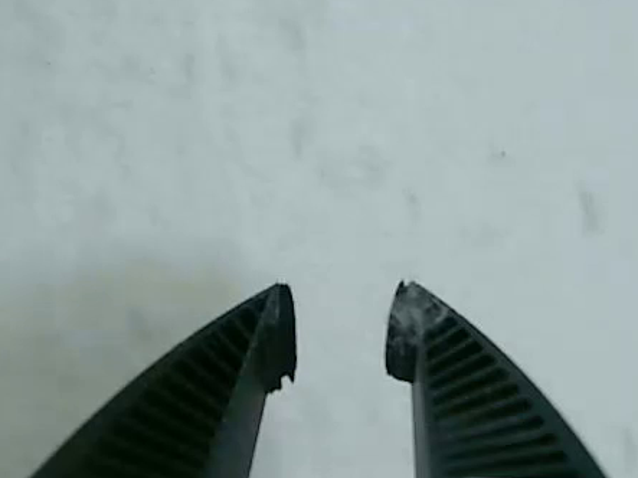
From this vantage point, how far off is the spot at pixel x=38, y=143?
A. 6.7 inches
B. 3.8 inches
A. 6.7 inches
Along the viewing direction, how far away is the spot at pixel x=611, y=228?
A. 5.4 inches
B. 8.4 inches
B. 8.4 inches
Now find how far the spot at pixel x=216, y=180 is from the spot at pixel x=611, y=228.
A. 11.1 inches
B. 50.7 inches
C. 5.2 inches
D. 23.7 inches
C. 5.2 inches
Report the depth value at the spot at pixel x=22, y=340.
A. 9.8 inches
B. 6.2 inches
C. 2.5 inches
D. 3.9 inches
B. 6.2 inches
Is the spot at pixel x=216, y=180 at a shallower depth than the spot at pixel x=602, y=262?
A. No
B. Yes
B. Yes
